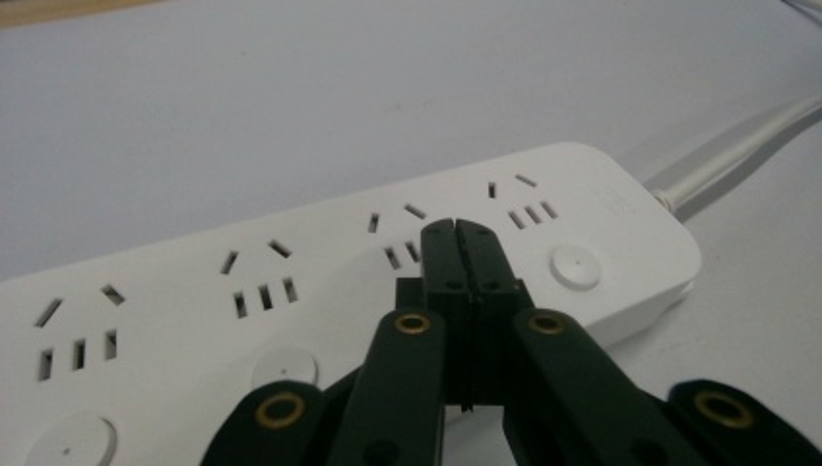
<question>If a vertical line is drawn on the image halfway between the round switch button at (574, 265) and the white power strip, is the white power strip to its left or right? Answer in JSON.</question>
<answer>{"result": "left"}</answer>
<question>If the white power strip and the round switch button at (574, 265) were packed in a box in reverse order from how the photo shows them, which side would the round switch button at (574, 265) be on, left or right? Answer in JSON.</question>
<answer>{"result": "left"}</answer>
